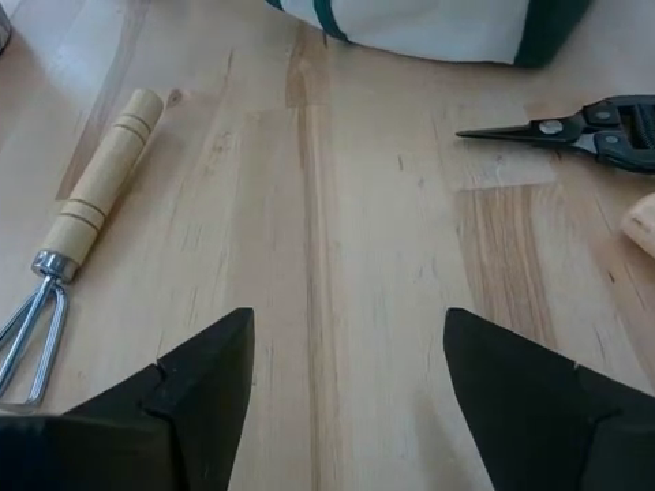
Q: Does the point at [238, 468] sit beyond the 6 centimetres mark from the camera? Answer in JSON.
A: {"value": true}
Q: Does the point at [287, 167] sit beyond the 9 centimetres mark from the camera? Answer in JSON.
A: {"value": true}
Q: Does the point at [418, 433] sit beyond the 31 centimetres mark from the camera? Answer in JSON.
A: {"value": false}
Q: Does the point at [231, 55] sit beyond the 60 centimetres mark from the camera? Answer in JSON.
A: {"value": false}
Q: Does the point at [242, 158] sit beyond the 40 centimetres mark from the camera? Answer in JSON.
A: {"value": false}
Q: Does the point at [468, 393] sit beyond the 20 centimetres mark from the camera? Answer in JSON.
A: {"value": false}
